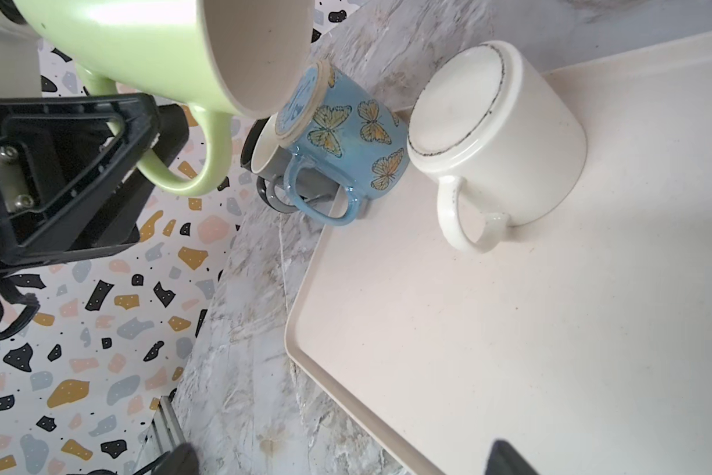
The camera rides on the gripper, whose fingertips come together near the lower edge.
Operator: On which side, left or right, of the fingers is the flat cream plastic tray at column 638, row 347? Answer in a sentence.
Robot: Measured against the claw, the flat cream plastic tray at column 638, row 347 lies right.
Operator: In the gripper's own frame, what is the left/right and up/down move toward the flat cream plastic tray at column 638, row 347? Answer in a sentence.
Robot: The in-plane displacement from the gripper axis to the flat cream plastic tray at column 638, row 347 amounts to 14.0 cm to the right and 3.8 cm down.
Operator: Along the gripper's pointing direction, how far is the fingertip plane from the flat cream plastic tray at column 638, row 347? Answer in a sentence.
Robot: Measured along the approach axis, the fingertips are short of the flat cream plastic tray at column 638, row 347 by 8.4 cm.
